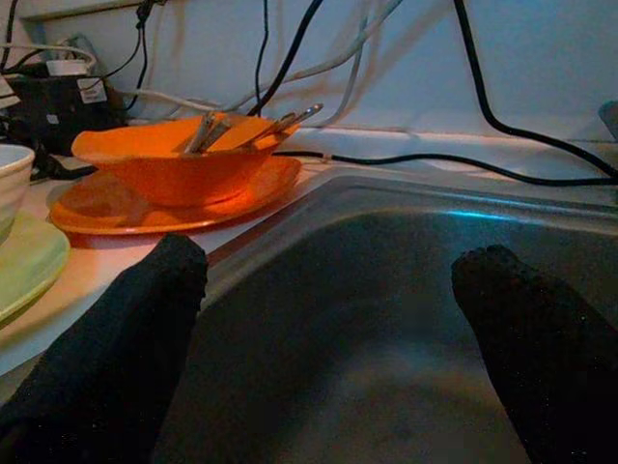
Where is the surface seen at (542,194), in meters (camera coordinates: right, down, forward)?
(0.207, -0.033, 0.343)

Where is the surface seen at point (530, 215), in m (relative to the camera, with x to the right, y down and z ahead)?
(0.178, -0.014, 0.311)

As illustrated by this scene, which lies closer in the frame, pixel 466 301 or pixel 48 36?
pixel 466 301

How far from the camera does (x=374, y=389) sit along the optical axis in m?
0.361

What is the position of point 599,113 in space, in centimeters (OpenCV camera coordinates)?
(20.8, -8.5, 27.7)

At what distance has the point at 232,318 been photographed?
0.242 meters

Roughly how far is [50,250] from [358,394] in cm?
27.5

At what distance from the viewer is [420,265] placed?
347 millimetres

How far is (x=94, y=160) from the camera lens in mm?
292

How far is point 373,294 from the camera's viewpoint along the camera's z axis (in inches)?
13.96

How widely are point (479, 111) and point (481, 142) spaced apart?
1.20 inches

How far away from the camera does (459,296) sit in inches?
3.98

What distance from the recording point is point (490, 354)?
0.087 meters

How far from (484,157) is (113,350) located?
15.56 inches

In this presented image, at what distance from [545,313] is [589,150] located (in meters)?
0.349

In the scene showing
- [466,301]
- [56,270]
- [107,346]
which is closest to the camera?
[107,346]

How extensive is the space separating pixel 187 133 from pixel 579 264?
0.389 meters

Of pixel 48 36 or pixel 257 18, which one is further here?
pixel 48 36

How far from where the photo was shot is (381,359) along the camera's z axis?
0.372m

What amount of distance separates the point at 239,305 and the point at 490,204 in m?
0.225

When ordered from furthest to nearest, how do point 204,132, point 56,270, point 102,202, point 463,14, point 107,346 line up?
point 102,202 → point 463,14 → point 204,132 → point 56,270 → point 107,346

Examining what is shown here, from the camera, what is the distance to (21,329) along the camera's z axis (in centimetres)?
19.9
